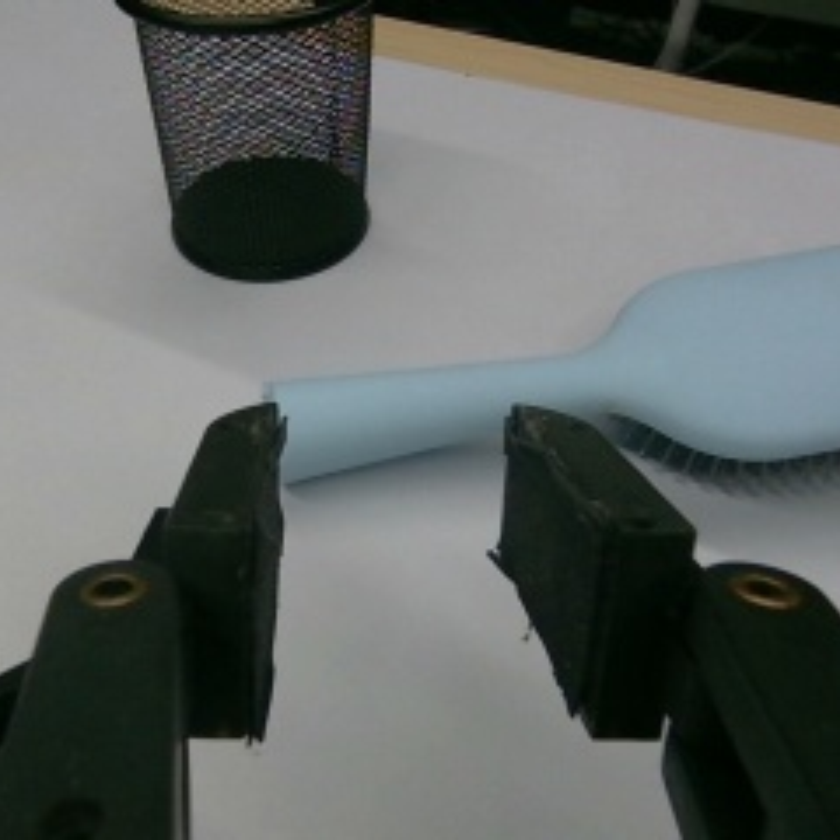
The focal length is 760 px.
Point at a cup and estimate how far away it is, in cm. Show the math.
Position in the image: (267, 134)
Endpoints: (159, 141), (365, 141)
Apparent size = 365 - 159 = 206 px
Physical size ≈ 7.4 cm
Depth = focal length · physical size / apparent size = 760 · 7.4 / 206 = 27.3 cm
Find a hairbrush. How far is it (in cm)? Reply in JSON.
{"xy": [726, 358], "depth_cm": 20.9}
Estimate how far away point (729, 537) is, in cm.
21.4
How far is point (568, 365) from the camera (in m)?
0.218
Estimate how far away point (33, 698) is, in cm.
5.6
